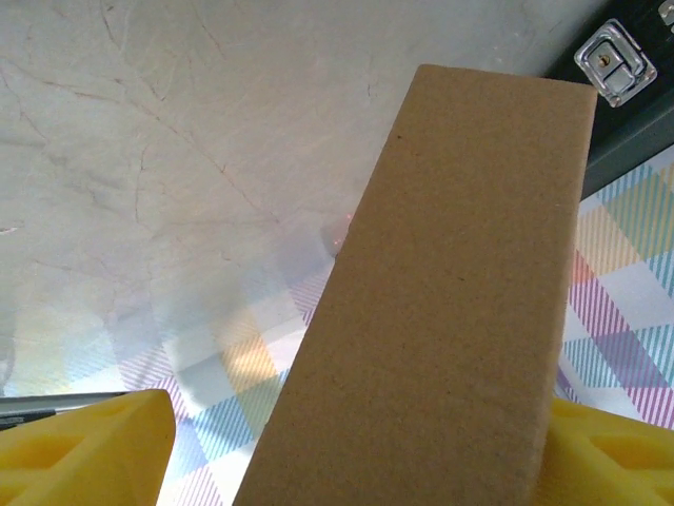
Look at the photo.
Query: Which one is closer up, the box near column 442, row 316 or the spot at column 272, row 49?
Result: box near column 442, row 316
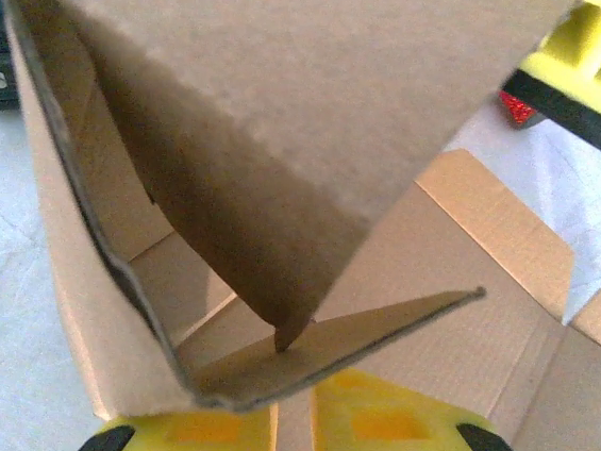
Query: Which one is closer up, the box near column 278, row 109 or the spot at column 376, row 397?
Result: box near column 278, row 109
